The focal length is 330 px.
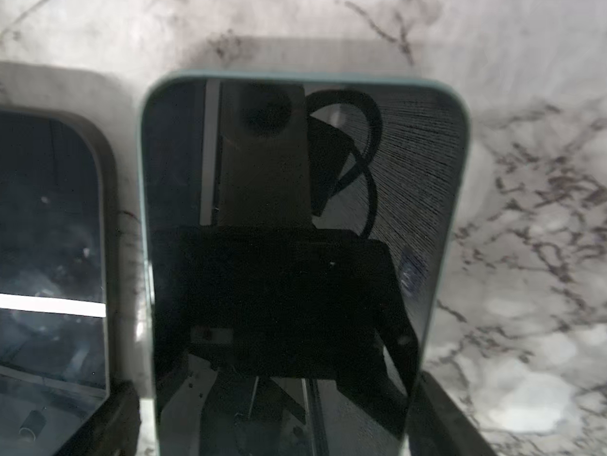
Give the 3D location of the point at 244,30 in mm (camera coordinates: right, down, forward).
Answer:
(-14, -42, 70)

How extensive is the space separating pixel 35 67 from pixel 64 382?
0.249ft

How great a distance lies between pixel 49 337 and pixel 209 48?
0.079 meters

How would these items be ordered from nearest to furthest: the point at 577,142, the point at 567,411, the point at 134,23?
the point at 134,23 → the point at 577,142 → the point at 567,411

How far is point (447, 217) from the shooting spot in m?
0.087

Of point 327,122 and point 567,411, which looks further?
point 567,411

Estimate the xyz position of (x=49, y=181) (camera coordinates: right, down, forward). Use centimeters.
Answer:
(-5.7, -1.0, 6.4)

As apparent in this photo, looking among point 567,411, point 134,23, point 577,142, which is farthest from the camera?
point 567,411

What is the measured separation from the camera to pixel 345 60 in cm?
7.5

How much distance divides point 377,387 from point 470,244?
4.3 centimetres

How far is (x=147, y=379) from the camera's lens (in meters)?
0.092

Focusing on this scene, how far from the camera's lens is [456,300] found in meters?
0.098

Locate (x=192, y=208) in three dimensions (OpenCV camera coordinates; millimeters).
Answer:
(-27, -5, 74)

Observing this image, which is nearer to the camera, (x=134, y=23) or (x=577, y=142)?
(x=134, y=23)

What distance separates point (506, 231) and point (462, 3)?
5.3cm

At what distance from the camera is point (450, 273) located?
95 millimetres

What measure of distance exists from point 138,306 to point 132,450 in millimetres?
32

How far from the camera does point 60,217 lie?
0.067 m

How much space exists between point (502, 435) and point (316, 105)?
112mm

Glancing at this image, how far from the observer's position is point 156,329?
80 mm

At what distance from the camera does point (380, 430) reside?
9.3 cm

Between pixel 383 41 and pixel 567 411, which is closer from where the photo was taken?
pixel 383 41

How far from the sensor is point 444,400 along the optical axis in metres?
0.083
